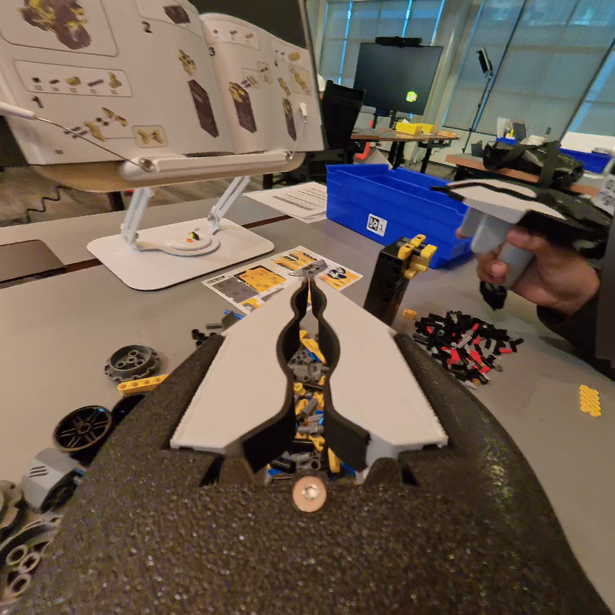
Prompt: What's the distance to pixel (579, 443) from the camera position (mm)? Number only.
Response: 244

Prompt: Can you tell how far pixel (270, 14) is from the camera (mm)? Number only.
Response: 354

Prompt: camera to pixel (560, 54) distance pls
[mm] Number only.
Response: 4703

